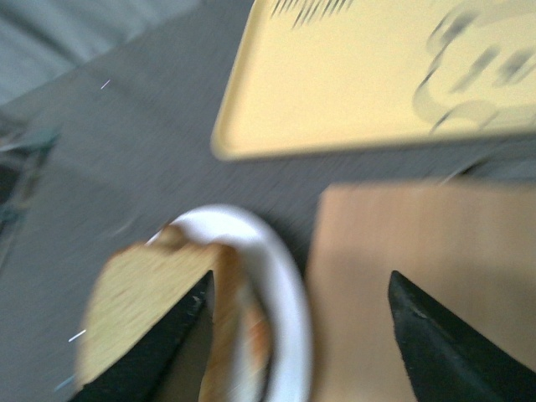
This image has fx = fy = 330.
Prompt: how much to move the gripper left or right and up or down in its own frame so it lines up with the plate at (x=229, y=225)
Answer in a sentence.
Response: The alignment correction needed for the plate at (x=229, y=225) in the end effector's frame is 37 mm left and 70 mm down.

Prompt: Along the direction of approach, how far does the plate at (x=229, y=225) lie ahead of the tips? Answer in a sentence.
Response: The approach depth from the fingertips to the plate at (x=229, y=225) is about 135 mm.

